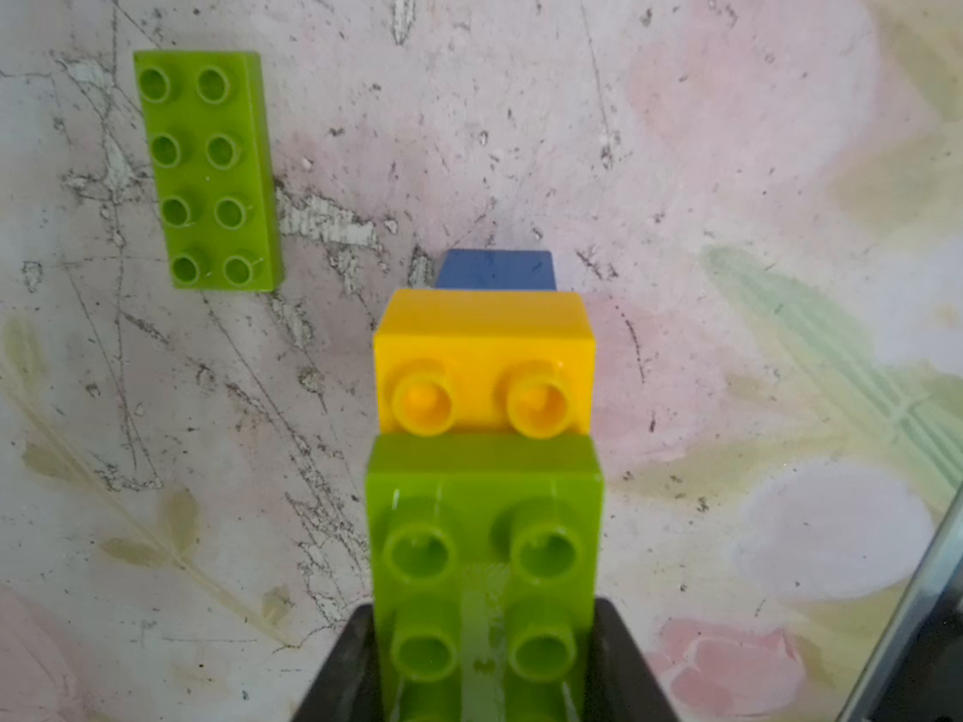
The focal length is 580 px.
[request] Judging by the image, how wide do you think the green building block located at (199,88) is in mm?
[reply] 33
[request] What's the camera's distance to the green building block located at (199,88) in mm?
[reply] 154
